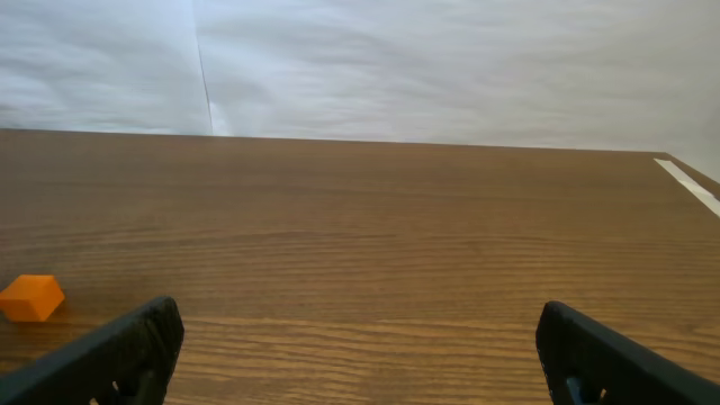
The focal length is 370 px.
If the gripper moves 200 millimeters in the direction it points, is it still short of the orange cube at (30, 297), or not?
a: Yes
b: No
b
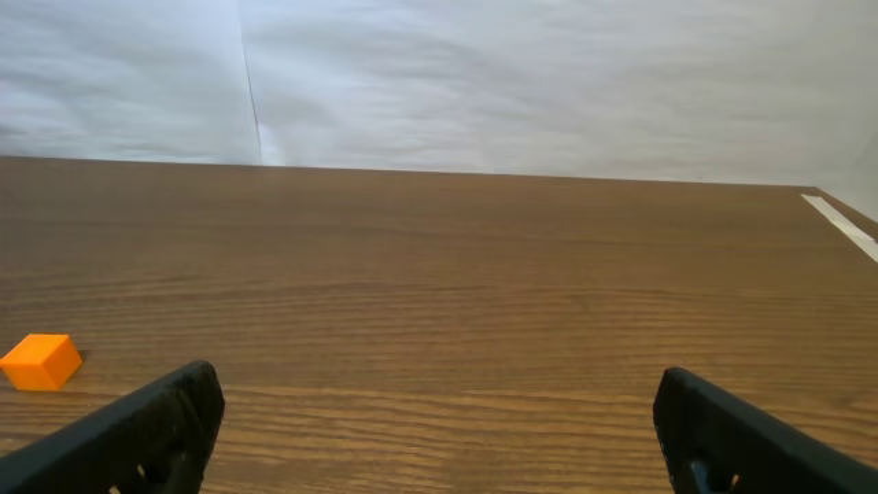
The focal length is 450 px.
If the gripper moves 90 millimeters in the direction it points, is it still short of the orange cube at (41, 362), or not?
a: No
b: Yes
b
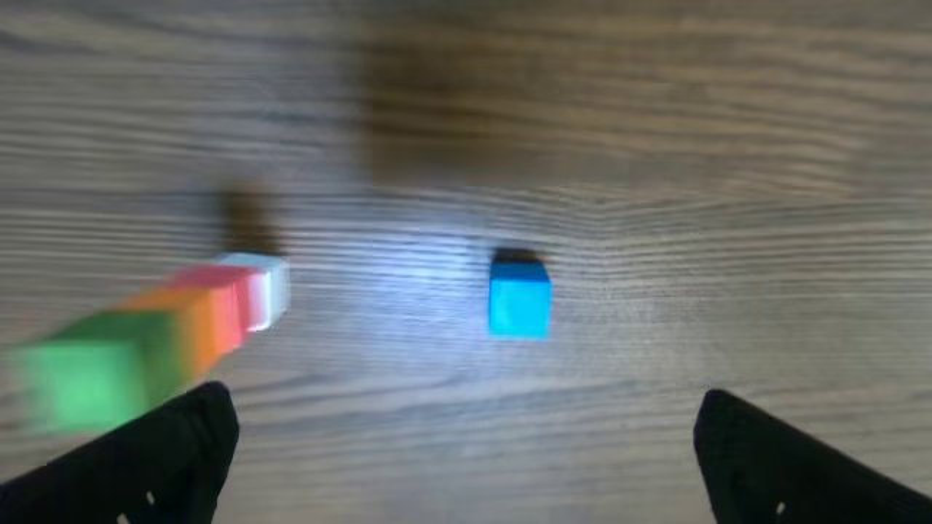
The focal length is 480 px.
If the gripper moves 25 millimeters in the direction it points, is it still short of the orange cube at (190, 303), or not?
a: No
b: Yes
b
